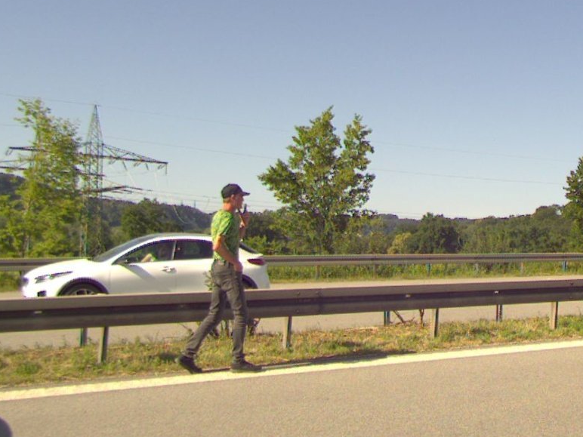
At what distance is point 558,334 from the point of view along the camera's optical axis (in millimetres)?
8995

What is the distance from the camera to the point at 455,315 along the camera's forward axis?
11688 mm

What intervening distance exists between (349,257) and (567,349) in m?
15.2

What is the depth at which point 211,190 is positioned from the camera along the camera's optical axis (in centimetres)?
736

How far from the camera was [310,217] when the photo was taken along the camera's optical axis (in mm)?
29749

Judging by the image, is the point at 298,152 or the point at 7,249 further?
the point at 298,152

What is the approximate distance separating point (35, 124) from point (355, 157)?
11303mm

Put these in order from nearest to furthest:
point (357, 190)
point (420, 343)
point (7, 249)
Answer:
1. point (420, 343)
2. point (7, 249)
3. point (357, 190)

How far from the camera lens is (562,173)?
40.9 metres

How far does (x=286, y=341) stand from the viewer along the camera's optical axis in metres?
8.66

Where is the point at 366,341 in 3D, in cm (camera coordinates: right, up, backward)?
(86, -134, -840)

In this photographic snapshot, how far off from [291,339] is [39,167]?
1769 centimetres

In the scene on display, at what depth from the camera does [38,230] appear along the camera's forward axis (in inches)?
927

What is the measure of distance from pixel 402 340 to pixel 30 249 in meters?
18.5

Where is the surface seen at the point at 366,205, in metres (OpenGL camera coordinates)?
(3.20, 0.52, -31.13)

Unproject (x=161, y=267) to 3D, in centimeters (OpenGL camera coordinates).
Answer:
(-228, -85, -1395)

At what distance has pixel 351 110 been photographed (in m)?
30.2

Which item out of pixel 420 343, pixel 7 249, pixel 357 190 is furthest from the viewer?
pixel 357 190

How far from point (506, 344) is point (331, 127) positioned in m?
23.0

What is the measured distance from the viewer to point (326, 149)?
31948 millimetres

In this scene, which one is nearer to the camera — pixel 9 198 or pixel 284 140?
pixel 9 198

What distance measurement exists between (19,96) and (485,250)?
15.7 m

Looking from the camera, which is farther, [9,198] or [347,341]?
[9,198]
